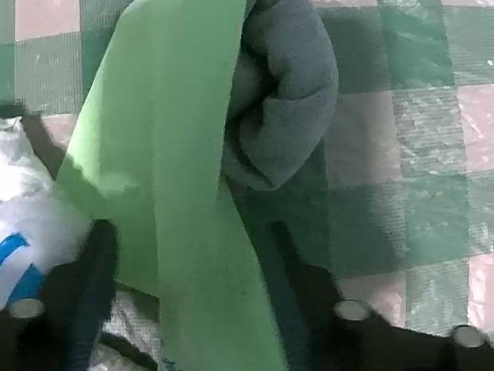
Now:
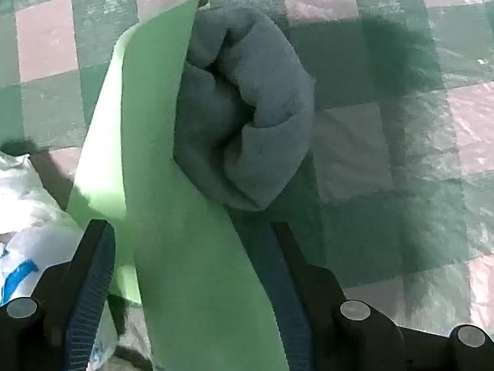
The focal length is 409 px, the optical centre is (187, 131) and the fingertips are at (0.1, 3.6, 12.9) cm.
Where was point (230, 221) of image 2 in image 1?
[233, 204]
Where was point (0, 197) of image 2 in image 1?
out of view
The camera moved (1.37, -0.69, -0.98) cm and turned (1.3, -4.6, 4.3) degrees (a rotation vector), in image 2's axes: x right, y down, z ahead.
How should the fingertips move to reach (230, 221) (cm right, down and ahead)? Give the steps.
Match in image 1: (233, 204)
Lens distortion: small
Corrected for the turn = (233, 204) rotated by (-1.3, 4.6, -4.3) degrees = (273, 210)
Shift in x = 273 - 230 = 43 px
Pixels from centre = 273 - 187 = 86 px
Depth = (focal length * move right - pixels from centre * move ahead) / shift = (409 * 1.37 - 86 * (-0.98)) / 43 = (560.33 - (-84.28)) / 43 = 644.61 / 43 = 15.0 cm
Right of the camera = (x - centre x) * depth / focal length = (230 - 187) * 15.0 / 409 = 1.6 cm
Down from the camera = (y - centre y) * depth / focal length = (221 - 131) * 15.0 / 409 = 3.3 cm
Offset = (right, down, depth) - fingertips = (1.6, 3.3, 15.0) - (0.1, 3.6, 12.9) = (1.5, -0.3, 2.1) cm
Would the fingertips close on that exact spot? no
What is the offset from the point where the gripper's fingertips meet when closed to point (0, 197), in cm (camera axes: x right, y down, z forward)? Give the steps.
Match in image 1: out of view, so can't triangulate
Depth by eye ≈ 13.4 cm
Right of the camera ≈ -6.7 cm
Down from the camera ≈ 2.4 cm
Offset = (right, down, depth) - fingertips = (-6.7, 2.4, 13.4) - (0.1, 3.6, 12.9) = (-6.8, -1.2, 0.5) cm
Would the fingertips close on that exact spot? no
